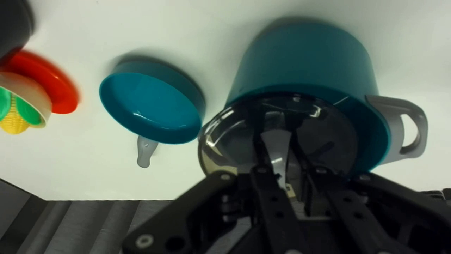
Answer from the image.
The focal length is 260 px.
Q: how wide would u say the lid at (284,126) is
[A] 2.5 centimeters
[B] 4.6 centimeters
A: [B]
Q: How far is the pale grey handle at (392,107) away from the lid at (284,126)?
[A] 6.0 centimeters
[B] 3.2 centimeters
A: [A]
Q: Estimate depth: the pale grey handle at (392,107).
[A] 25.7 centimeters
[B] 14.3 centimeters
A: [B]
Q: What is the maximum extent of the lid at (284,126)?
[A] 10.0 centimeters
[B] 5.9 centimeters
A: [A]
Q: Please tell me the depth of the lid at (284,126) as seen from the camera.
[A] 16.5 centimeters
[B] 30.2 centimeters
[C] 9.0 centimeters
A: [A]
